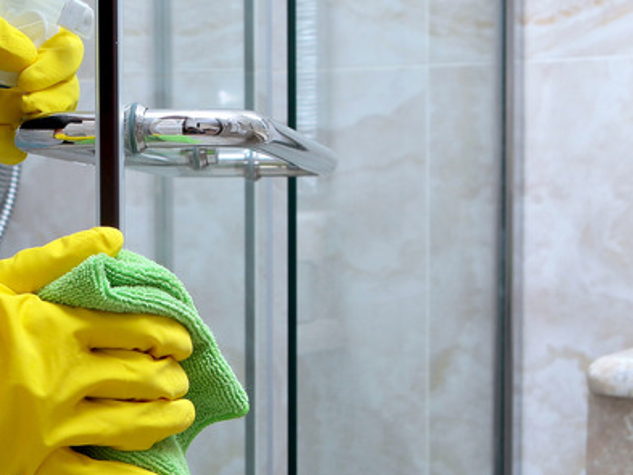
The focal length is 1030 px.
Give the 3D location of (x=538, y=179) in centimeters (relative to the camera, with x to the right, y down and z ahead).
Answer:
(28, -7, 131)

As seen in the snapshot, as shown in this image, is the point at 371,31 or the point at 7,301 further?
the point at 371,31

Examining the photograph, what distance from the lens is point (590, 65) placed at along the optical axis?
50.2 inches

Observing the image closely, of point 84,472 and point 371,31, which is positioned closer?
point 84,472

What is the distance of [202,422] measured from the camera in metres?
0.49

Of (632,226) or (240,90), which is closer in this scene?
(240,90)

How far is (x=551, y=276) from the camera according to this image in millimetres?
1305

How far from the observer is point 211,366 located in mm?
475

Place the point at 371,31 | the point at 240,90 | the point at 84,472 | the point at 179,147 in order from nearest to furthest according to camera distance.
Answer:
the point at 84,472, the point at 179,147, the point at 240,90, the point at 371,31

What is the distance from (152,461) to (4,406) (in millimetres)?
70

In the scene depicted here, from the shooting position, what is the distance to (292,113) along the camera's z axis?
2.19ft

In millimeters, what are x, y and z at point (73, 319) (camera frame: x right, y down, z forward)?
(-100, 34, 427)

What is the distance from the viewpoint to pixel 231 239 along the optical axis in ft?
2.07

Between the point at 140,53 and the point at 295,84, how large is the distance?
143 mm

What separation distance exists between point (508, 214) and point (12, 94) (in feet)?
2.77

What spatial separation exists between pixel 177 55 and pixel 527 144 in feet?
2.64

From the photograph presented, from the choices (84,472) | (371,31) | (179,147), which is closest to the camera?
(84,472)

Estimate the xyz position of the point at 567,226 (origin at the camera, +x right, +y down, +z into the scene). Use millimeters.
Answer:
(318, -14, 1295)

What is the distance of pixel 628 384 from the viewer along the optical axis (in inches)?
34.0

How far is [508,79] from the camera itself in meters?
1.29

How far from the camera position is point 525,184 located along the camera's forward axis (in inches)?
51.8

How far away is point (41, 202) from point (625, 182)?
2.87 feet

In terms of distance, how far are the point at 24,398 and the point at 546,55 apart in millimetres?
1015
